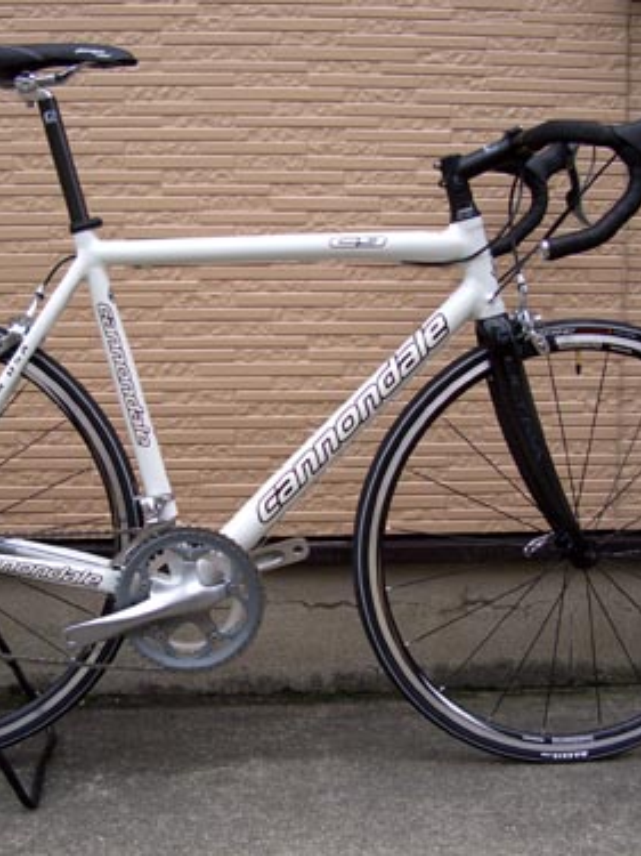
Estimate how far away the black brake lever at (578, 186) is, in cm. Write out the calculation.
Edge pixels: (578, 145), (580, 224)
Actual span ≈ 12.7 cm
Apparent span = √((580 - 578)² + (224 - 145)²) = 79 px
Focal length ≈ 1150 px
Distance from the camera = focal length × actual span / apparent span = 1150 × 12.7 / 79 = 184.9 cm
